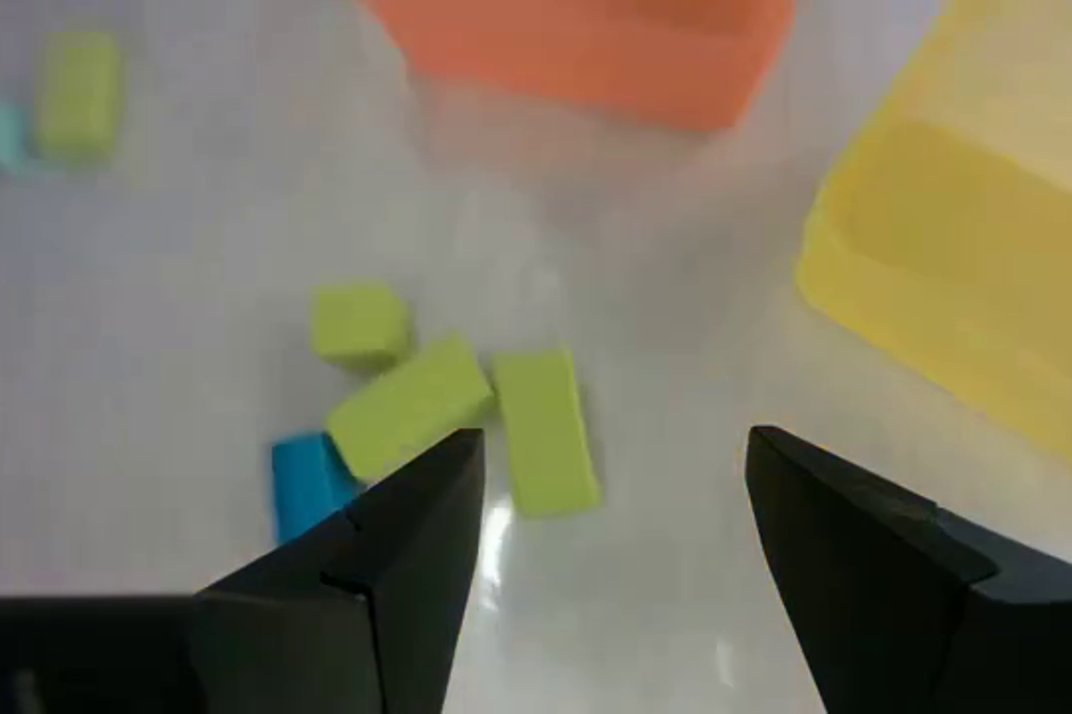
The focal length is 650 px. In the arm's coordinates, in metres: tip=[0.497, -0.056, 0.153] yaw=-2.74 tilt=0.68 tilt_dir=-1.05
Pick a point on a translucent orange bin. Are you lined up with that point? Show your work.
Translucent orange bin: at (660, 60)
Where the gripper would land, going straight down: (634, 520)
Gap right in the picture ≈ 0.015 m
Gap up in the picture ≈ 0.169 m
Picture right, in the arm's axes = (cos(yaw), sin(yaw)) = (cos(-2.74), sin(-2.74)) = (-0.920, -0.391)
Picture up, in the arm's axes = (-sin(yaw), cos(yaw)) = (0.391, -0.920)
Move = gap right × picture right + gap up × picture up = 0.015 × (-0.920, -0.391) + 0.169 × (0.391, -0.920) = (0.052, -0.161) m
Goal = tip + move = (0.497, -0.056) + (0.052, -0.161) = (0.549, -0.217) m
Length of the move = √(0.052² + (-0.161)²) = 0.169 m
Lined up (within 0.02 m)? 0.169 ≥ 0.02, so no
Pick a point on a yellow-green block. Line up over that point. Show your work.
Yellow-green block: at (429, 397)
Where the gripper would land, going straight down: (634, 520)
Gap right in the picture ≈ -0.074 m
Gap up in the picture ≈ 0.042 m
Picture right, in the arm's axes = (cos(yaw), sin(yaw)) = (cos(-2.74), sin(-2.74)) = (-0.920, -0.391)
Picture up, in the arm's axes = (-sin(yaw), cos(yaw)) = (0.391, -0.920)
Move = gap right × picture right + gap up × picture up = -0.074 × (-0.920, -0.391) + 0.042 × (0.391, -0.920) = (0.085, -0.010) m
Goal = tip + move = (0.497, -0.056) + (0.085, -0.010) = (0.582, -0.066) m
Length of the move = √(0.085² + (-0.010)²) = 0.086 m
Lined up before moving (within 0.02 m)? 0.086 ≥ 0.02, so no
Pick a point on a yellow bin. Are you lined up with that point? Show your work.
Yellow bin: at (1007, 248)
Where the gripper would land, going straight down: (634, 520)
Gap right in the picture ≈ 0.159 m
Gap up in the picture ≈ 0.108 m
Picture right, in the arm's axes = (cos(yaw), sin(yaw)) = (cos(-2.74), sin(-2.74)) = (-0.920, -0.391)
Picture up, in the arm's axes = (-sin(yaw), cos(yaw)) = (0.391, -0.920)
Move = gap right × picture right + gap up × picture up = 0.159 × (-0.920, -0.391) + 0.108 × (0.391, -0.920) = (-0.104, -0.162) m
Goal = tip + move = (0.497, -0.056) + (-0.104, -0.162) = (0.393, -0.218) m
Length of the move = √((-0.104)² + (-0.162)²) = 0.193 m
Lined up (within 0.02 m)? 0.193 ≥ 0.02, so no
